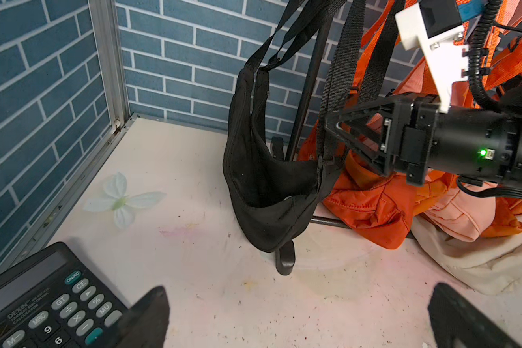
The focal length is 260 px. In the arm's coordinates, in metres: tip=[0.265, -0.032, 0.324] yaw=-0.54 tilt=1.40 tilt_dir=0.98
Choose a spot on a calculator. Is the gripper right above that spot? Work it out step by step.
Calculator: pixel (45, 308)
Going straight down, the gripper lands: below the picture
Error right in the picture ≈ -0.209 m
Error up in the picture ≈ 0.084 m
Picture right, in the arm's axes = (cos(yaw), sin(yaw)) = (cos(-0.54), sin(-0.54)) = (0.858, -0.514)
Picture up, in the arm's axes = (-sin(yaw), cos(yaw)) = (0.514, 0.858)
Move = error right × picture right + error up × picture up = -0.209 × (0.858, -0.514) + 0.084 × (0.514, 0.858) = (-0.136, 0.179) m
Target = tip + move = (0.265, -0.032) + (-0.136, 0.179) = (0.129, 0.147) m
Length of the move = √((-0.136)² + 0.179²) = 0.225 m
Lined up (within 0.02 m)? 0.225 ≥ 0.02, so no
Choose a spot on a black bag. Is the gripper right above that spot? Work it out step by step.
Black bag: pixel (269, 224)
Going straight down, the gripper lands: below the picture
Error right in the picture ≈ 0.022 m
Error up in the picture ≈ 0.181 m
Picture right, in the arm's axes = (cos(yaw), sin(yaw)) = (cos(-0.54), sin(-0.54)) = (0.858, -0.514)
Picture up, in the arm's axes = (-sin(yaw), cos(yaw)) = (0.514, 0.858)
Move = error right × picture right + error up × picture up = 0.022 × (0.858, -0.514) + 0.181 × (0.514, 0.858) = (0.112, 0.144) m
Target = tip + move = (0.265, -0.032) + (0.112, 0.144) = (0.377, 0.112) m
Length of the move = √(0.112² + 0.144²) = 0.182 m
Lined up (within 0.02 m)? 0.182 ≥ 0.02, so no
